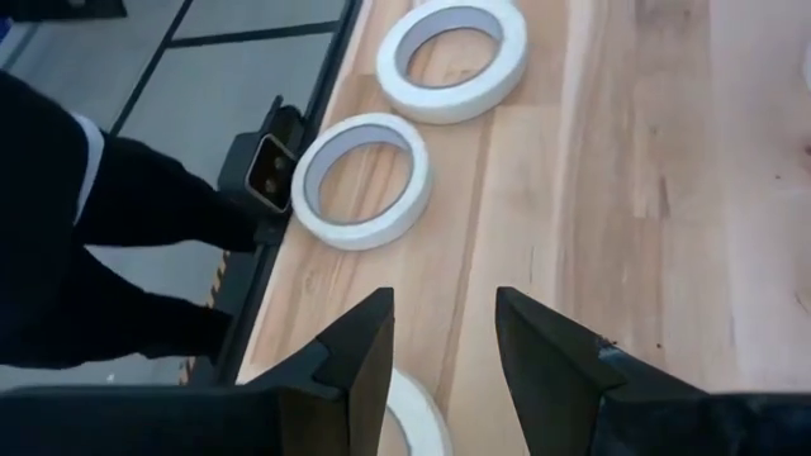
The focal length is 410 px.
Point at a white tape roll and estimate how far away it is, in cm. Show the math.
Location: (449, 103)
Opposite edges: (376, 62), (525, 62)
Apparent size = 525 − 376 = 149 px
Real size ≈ 11.1 cm
Depth = focal length × real size ÷ apparent size = 410 × 11.1 ÷ 149 = 30.5 cm
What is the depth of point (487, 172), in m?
0.27
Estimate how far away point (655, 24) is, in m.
0.28
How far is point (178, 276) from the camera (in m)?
1.51
